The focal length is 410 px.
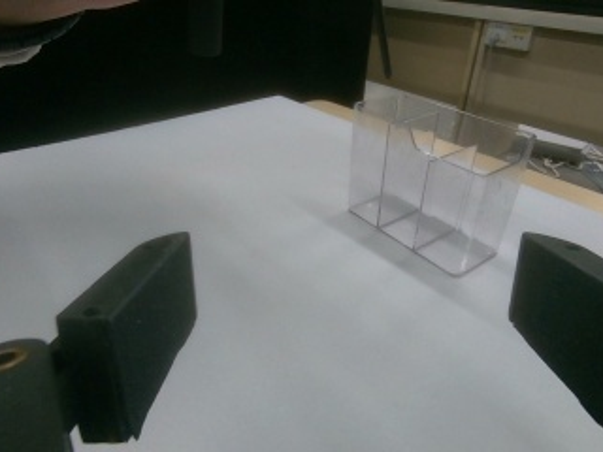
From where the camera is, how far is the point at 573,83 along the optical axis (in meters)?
1.365

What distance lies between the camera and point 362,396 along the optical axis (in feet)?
0.734

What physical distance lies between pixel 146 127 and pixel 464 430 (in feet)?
1.718

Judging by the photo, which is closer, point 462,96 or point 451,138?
point 451,138

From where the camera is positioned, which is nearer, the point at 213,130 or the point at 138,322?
the point at 138,322

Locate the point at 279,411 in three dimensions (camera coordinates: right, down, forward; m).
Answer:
(-0.011, 0.098, 0.216)

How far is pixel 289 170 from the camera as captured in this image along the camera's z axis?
46.0 centimetres

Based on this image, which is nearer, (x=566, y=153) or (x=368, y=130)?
(x=368, y=130)

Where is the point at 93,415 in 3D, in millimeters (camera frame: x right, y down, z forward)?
(-34, 31, 67)

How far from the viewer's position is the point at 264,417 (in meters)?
0.214

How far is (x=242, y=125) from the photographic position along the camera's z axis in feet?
1.897

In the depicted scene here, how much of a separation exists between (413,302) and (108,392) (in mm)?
247

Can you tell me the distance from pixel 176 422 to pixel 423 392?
5.24 inches

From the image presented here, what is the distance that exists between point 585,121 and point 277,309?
1558 millimetres

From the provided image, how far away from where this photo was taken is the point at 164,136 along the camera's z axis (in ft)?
1.761

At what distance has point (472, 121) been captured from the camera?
0.314 meters

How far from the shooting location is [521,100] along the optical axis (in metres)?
1.515

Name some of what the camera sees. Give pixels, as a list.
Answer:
- clear holder (434, 189)
